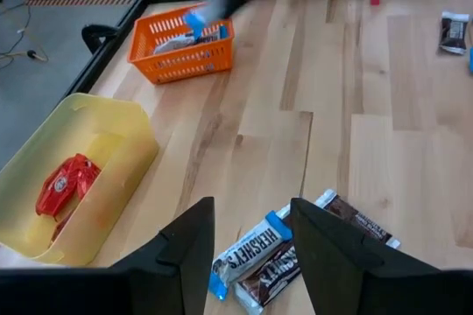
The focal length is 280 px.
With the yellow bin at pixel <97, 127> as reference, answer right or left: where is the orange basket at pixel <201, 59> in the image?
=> right
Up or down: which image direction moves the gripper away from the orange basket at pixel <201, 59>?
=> down
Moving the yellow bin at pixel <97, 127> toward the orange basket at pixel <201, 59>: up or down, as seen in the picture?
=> up
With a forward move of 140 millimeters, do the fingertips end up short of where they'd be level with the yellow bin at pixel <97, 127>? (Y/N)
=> Y
